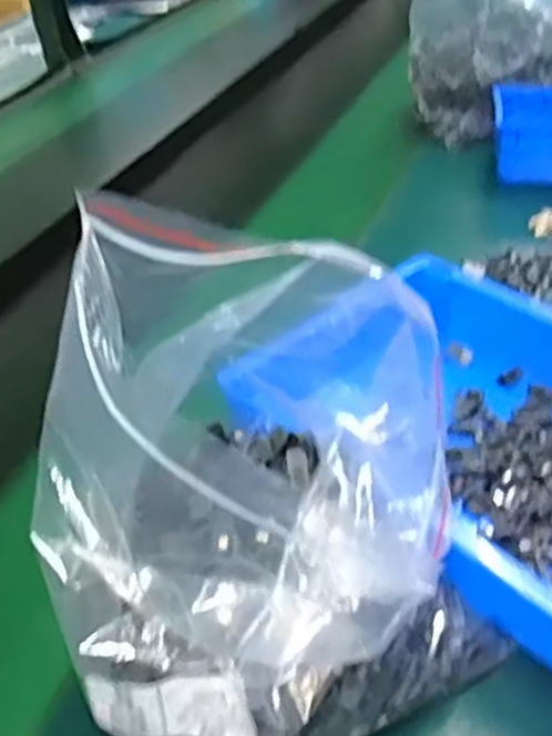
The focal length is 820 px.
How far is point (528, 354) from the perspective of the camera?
1.901ft

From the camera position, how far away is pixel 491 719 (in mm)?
407

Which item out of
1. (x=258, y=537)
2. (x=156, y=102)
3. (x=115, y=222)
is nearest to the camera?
(x=115, y=222)

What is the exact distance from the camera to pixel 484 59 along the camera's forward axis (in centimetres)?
91.1

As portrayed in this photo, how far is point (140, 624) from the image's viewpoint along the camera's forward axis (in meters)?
0.34

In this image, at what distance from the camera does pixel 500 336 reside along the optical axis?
23.24 inches

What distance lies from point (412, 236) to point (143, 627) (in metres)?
0.64

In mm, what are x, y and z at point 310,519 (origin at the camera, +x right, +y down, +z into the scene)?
(16, 69, 382)

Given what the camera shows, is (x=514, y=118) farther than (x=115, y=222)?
Yes

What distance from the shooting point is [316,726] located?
0.36 meters

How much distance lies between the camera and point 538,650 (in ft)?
1.38

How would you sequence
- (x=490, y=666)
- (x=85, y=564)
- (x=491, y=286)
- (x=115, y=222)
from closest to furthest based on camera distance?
(x=115, y=222) < (x=85, y=564) < (x=490, y=666) < (x=491, y=286)

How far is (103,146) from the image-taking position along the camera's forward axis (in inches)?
63.47

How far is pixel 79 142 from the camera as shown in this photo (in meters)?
1.61

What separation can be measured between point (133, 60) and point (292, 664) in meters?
1.47

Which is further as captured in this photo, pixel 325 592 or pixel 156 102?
pixel 156 102

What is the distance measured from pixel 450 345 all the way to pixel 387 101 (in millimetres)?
583

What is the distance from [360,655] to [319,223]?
70.5 cm

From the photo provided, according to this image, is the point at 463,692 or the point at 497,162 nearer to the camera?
the point at 463,692

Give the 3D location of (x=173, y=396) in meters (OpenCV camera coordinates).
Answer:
(-0.043, 0.012, 0.356)

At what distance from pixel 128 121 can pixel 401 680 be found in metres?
1.42

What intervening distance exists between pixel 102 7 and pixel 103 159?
0.29m

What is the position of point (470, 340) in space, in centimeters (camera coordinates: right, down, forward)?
(14.5, -2.0, 60.4)
